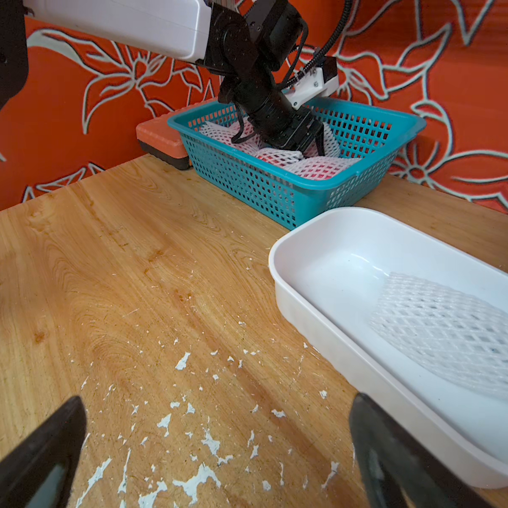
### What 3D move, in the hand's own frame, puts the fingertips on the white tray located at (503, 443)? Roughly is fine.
To touch the white tray, the robot must shift its gripper 9 inches right, 5 inches down and 3 inches forward.

